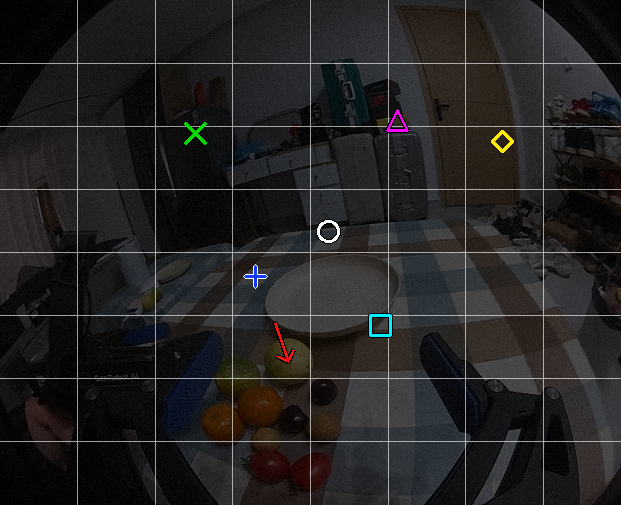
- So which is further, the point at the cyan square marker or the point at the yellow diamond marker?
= point at the yellow diamond marker
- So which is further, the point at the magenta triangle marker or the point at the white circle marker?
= point at the magenta triangle marker
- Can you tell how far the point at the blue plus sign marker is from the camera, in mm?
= 493
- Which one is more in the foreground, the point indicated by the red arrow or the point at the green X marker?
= point indicated by the red arrow
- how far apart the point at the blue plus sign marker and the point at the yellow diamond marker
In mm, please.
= 2525
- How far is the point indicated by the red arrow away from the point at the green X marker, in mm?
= 2278
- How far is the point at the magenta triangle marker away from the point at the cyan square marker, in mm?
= 1782
